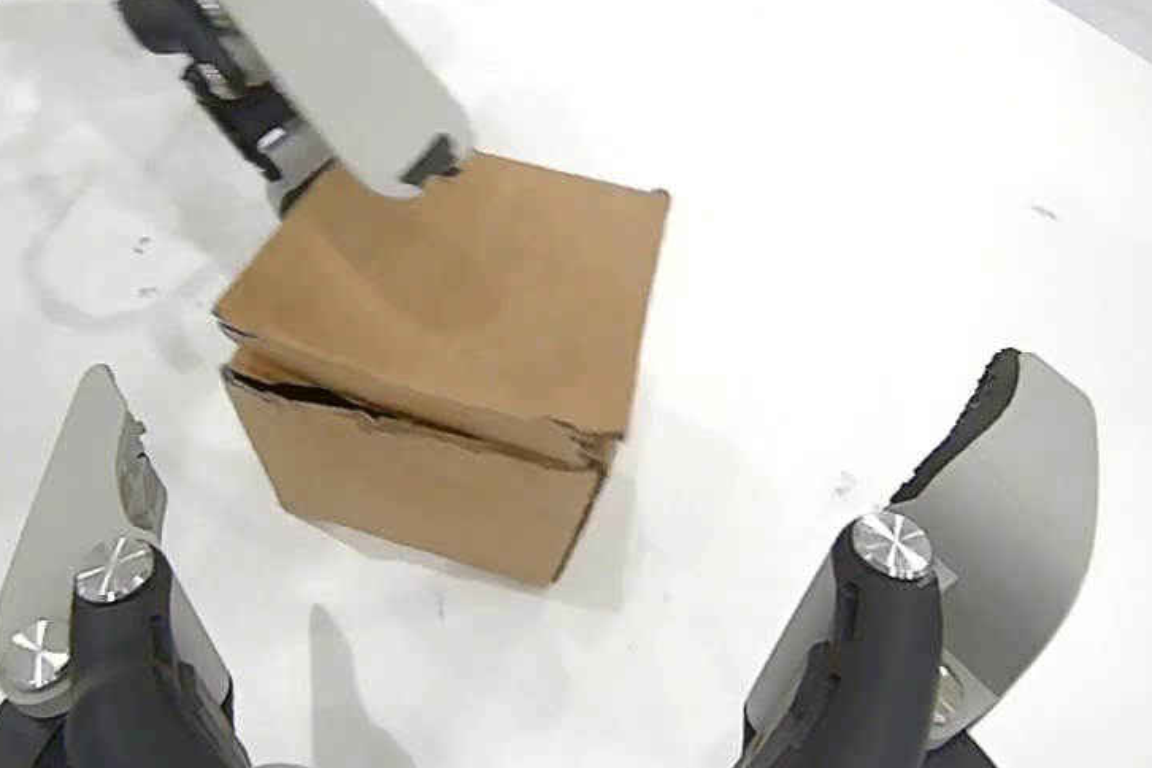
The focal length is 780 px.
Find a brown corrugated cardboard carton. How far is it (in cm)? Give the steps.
Position in the image: (429, 375)
Opposite edges: (218, 304), (632, 395)
Apparent span = √((632 − 218)² + (395 − 304)²) = 424 px
Physical span ≈ 8.2 cm
Distance = focal length × physical span ÷ apparent span = 780 × 8.2 ÷ 424 = 15.1 cm
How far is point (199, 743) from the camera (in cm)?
6.6
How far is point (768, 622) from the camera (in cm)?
21.9
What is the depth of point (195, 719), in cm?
7.0
